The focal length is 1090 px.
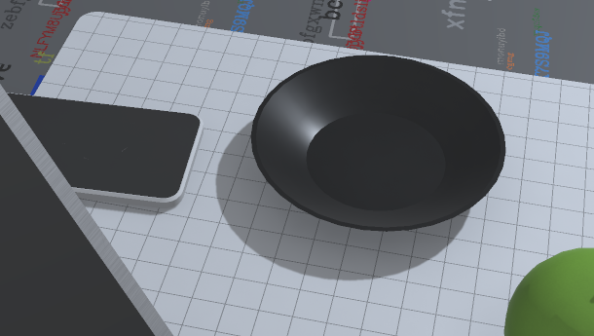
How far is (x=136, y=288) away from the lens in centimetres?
51.8

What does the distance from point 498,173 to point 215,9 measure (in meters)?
0.249

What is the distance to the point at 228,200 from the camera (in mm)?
631

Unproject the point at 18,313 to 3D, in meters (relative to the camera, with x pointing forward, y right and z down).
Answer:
(0.464, -0.118, 0.062)

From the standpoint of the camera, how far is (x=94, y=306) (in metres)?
0.497

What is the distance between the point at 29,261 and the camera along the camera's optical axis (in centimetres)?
47.0

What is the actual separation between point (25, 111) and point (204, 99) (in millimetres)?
111

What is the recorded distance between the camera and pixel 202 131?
0.663 metres

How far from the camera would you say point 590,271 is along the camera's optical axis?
0.501 meters

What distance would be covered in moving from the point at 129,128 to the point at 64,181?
0.175 metres

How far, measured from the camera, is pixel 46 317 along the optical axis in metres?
0.475

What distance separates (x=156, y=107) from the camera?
686 mm

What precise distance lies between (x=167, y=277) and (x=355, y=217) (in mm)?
109

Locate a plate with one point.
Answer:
[378,142]

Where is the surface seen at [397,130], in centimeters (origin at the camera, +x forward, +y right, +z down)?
(66.8, 6.1, -2.3)
